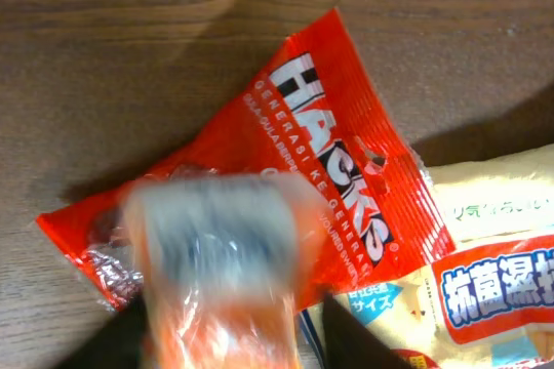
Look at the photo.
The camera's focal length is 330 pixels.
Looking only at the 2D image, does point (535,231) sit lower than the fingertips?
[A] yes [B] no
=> B
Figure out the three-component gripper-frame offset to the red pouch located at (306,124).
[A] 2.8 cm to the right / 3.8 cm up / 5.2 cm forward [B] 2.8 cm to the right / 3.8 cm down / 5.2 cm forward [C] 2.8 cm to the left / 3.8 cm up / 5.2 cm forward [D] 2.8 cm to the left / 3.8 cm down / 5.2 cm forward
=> A
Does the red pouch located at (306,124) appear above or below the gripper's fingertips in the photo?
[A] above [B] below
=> A
